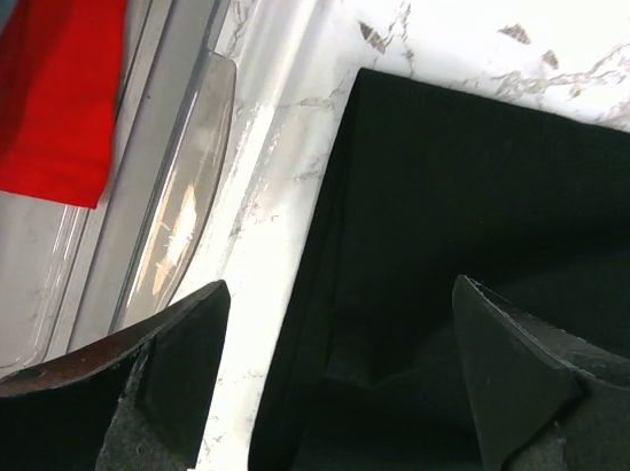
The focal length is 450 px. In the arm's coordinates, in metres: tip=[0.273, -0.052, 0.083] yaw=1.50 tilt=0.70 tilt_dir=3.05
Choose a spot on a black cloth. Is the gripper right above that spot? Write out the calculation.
Black cloth: pixel (570, 217)
Where the gripper would land: (338, 248)
Error right in the image ≈ 0.115 m
Error up in the image ≈ 0.015 m
Image right, in the arm's axes = (cos(yaw), sin(yaw)) = (cos(1.50), sin(1.50)) = (0.071, 0.997)
Image up, in the arm's axes = (-sin(yaw), cos(yaw)) = (-0.997, 0.071)
Move = error right × image right + error up × image up = 0.115 × (0.071, 0.997) + 0.015 × (-0.997, 0.071) = (-0.007, 0.116) m
Target = tip + move = (0.273, -0.052) + (-0.007, 0.116) = (0.266, 0.064) m
Distance to move = √((-0.007)² + 0.116²) = 0.116 m
Lined up (within 0.02 m)? 0.116 ≥ 0.02, so no
